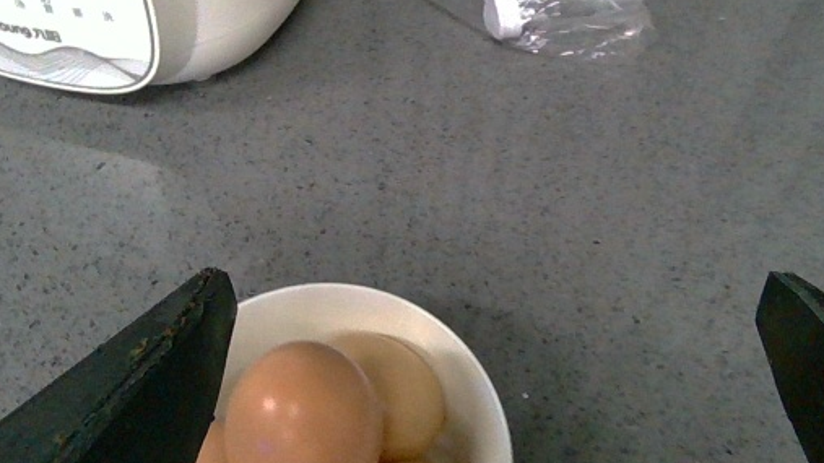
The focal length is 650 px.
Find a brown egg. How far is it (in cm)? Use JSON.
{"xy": [304, 411], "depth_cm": 16.4}
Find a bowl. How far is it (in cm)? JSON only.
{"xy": [316, 311], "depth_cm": 23.2}
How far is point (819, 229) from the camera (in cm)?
32.6
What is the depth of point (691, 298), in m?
0.293
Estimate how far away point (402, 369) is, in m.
0.218
